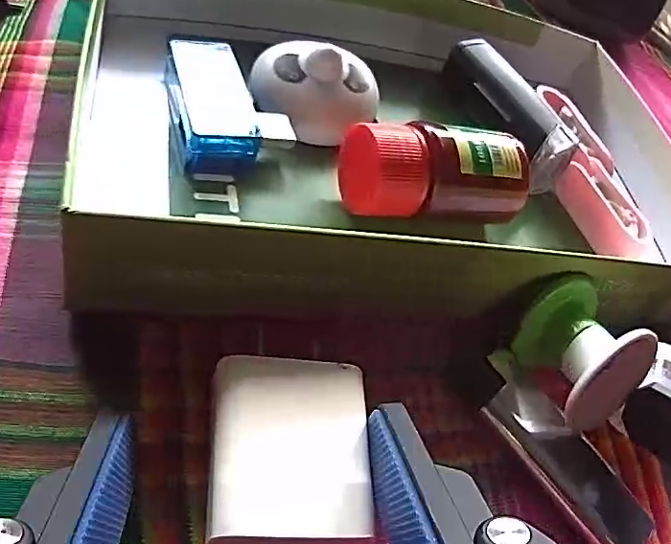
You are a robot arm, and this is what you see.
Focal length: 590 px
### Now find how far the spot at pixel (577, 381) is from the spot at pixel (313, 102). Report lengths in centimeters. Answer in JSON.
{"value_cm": 12.0}

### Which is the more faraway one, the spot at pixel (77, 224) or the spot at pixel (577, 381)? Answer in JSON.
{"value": "spot at pixel (577, 381)"}

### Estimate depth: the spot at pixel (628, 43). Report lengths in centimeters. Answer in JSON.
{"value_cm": 40.8}

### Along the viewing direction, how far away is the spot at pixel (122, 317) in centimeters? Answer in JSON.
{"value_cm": 13.9}

